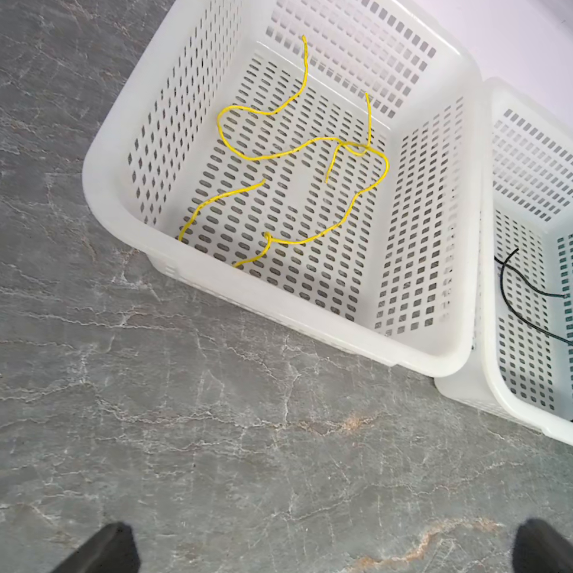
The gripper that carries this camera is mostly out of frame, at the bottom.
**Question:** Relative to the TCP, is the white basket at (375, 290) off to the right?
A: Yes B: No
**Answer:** A

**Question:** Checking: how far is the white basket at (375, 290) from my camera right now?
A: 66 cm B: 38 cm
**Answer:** B

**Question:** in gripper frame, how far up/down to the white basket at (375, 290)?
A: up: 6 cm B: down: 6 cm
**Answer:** B

